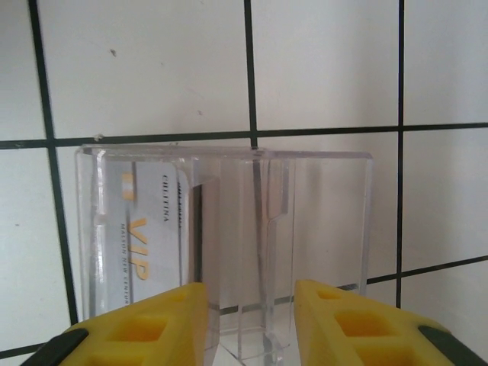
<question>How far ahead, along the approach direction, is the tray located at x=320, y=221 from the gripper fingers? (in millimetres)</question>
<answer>Approximately 88 mm</answer>
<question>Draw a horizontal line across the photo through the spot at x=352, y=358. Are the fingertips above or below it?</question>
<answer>Above</answer>
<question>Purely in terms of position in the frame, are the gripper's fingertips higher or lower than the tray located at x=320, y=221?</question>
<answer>Lower</answer>
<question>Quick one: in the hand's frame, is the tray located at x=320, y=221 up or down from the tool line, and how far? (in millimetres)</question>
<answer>29 mm down</answer>
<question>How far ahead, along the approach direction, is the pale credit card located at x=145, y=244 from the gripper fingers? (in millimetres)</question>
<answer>Approximately 32 mm</answer>
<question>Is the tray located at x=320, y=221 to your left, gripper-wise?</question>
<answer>No</answer>
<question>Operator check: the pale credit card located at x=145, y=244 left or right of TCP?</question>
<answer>Left</answer>
